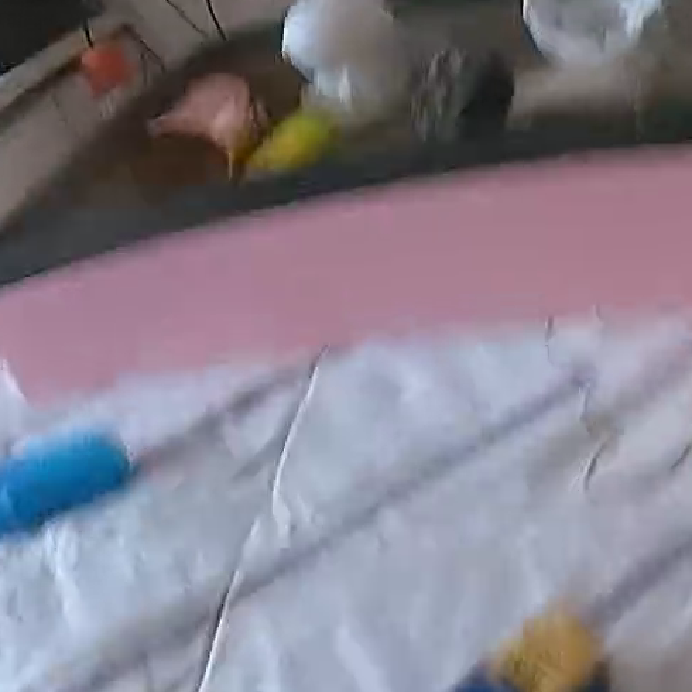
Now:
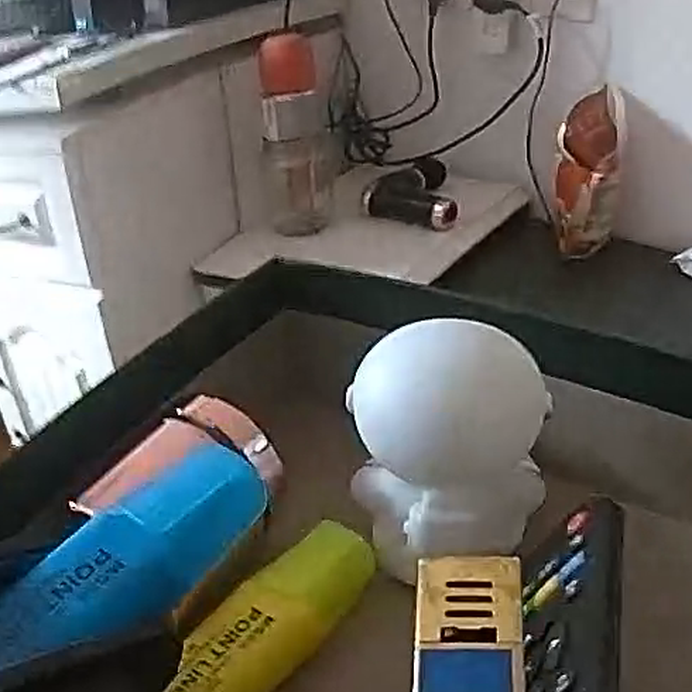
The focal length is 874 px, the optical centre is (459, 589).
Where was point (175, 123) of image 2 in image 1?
[35, 142]
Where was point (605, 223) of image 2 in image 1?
hidden
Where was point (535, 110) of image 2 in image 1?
hidden
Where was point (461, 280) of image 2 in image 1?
hidden
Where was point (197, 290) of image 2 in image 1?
hidden
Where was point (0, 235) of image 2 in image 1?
out of view
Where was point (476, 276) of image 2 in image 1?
hidden
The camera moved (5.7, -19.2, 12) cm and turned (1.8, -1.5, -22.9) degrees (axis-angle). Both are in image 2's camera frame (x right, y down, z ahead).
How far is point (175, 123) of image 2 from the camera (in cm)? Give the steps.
In image 1: (35, 142)
Lens distortion: too large to triangulate
Depth ~ 87.0 cm
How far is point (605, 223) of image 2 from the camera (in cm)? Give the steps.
In image 1: hidden, so can't triangulate
Depth ~ 106.6 cm
